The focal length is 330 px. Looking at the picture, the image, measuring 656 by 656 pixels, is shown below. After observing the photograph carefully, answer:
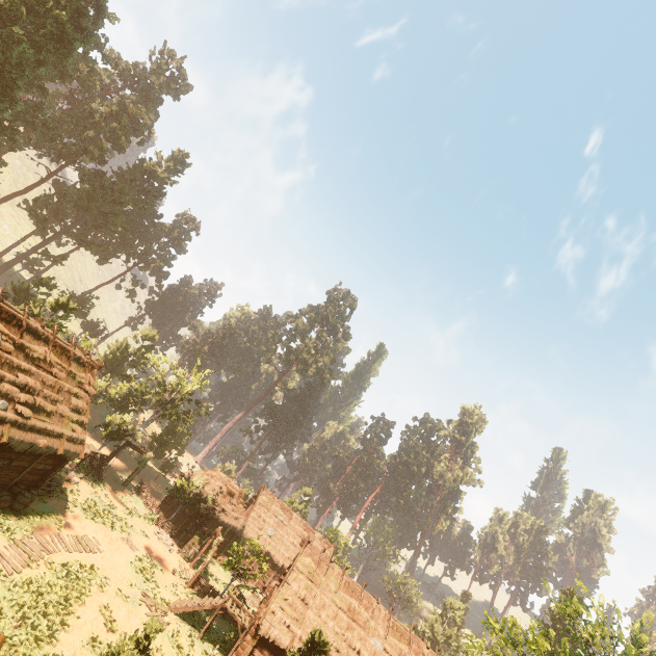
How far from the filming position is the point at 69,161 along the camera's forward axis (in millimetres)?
42883

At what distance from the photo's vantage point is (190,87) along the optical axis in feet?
190

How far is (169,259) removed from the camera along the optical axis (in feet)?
209

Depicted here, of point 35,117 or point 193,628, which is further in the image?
point 35,117

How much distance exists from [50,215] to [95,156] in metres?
12.1

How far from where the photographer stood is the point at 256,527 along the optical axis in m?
38.2

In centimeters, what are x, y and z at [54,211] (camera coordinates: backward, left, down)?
(-4645, 3808, -1618)

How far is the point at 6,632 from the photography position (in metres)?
12.7

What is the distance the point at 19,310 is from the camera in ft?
57.7

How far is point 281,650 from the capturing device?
756 inches

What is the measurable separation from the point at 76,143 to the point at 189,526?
47736 mm

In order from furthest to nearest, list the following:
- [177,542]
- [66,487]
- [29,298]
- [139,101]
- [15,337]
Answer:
[139,101] > [29,298] > [177,542] > [66,487] > [15,337]

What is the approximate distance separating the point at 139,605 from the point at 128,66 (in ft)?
219

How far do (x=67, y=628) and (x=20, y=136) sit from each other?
55.2 meters

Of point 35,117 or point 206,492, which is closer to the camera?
point 206,492

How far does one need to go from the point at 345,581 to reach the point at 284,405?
53824 millimetres

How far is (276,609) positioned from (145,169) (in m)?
58.1

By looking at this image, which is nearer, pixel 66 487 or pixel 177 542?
pixel 66 487

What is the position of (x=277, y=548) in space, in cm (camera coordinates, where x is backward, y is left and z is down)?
(-3810, 588, 2527)

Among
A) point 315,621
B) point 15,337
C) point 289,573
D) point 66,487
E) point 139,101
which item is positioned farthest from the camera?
point 139,101

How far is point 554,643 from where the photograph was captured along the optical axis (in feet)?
140

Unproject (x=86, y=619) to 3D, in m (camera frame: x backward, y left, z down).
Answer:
(-15.81, 11.47, 13.83)

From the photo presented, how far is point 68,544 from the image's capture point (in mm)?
19110
